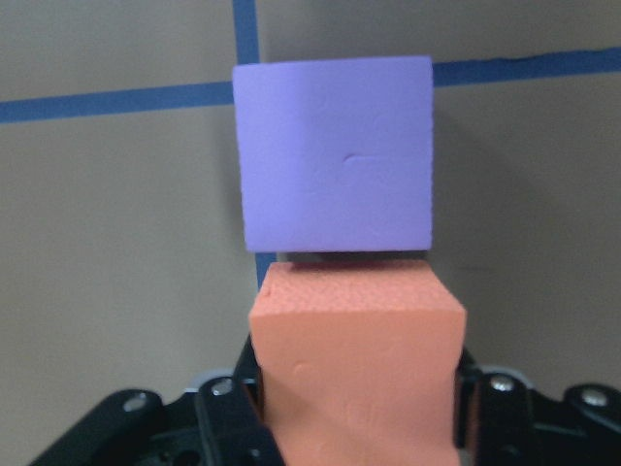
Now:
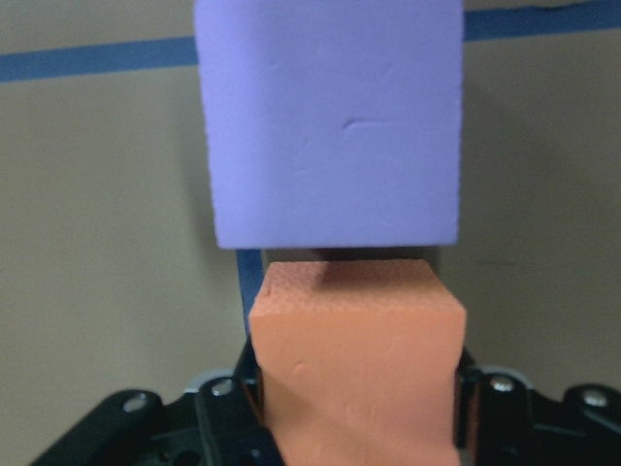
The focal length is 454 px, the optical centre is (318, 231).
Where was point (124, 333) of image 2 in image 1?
[159, 328]
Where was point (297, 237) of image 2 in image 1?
[308, 243]
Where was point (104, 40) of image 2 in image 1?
[151, 84]
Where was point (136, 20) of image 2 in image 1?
[177, 69]
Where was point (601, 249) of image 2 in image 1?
[564, 257]
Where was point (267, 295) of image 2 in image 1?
moved
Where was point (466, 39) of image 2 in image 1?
[446, 84]
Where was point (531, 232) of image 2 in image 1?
[504, 243]
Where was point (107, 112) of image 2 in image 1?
[151, 142]
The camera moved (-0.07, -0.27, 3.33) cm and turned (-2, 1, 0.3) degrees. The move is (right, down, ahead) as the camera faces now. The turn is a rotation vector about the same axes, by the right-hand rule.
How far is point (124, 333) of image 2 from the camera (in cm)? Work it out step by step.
In image 1: (159, 328)
Lens distortion: small
Without the rotation = (159, 328) rotated by (2, -1, -0.3) degrees = (152, 313)
Shift in x = 152 − 124 = 28 px
Pixels from centre = 152 − 318 = -166 px
Depth = (focal length × move right − pixels from centre × move ahead) / shift = (454 × (-0.07) − (-166) × 3.33) / 28 = (-31.78 − (-552.78)) / 28 = 521 / 28 = 18.6 cm
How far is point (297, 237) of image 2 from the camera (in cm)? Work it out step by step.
In image 1: (308, 243)
Lens distortion: small
Without the rotation = (308, 243) rotated by (2, -1, -0.3) degrees = (300, 227)
Shift in y = 227 − 237 = -10 px
Pixels from centre = 227 − 231 = -4 px
Depth = (focal length × move down − pixels from centre × move ahead) / shift = (454 × (-0.27) − (-4) × 3.33) / (-10) = (-122.58 − (-13.32)) / (-10) = -109.26 / (-10) = 10.9 cm
